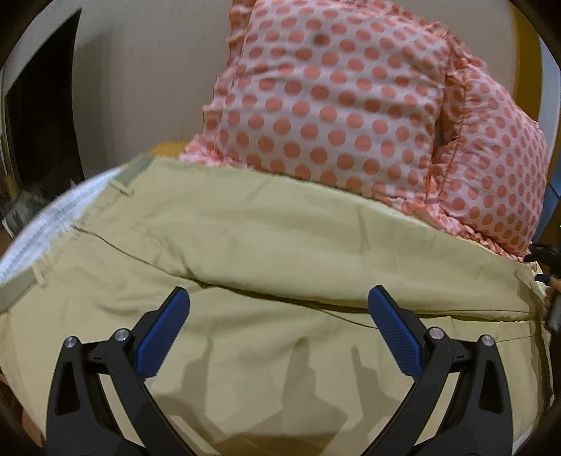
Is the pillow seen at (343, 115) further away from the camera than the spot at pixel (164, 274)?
yes

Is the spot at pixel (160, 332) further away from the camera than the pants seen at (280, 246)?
no

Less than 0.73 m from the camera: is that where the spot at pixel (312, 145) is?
yes

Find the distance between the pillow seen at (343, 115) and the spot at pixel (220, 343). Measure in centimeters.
Approximately 34.7 cm.

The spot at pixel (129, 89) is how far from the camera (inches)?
Somewhere near 16.6 in.

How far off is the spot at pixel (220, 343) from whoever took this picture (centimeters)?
I'd say 13.8 cm.

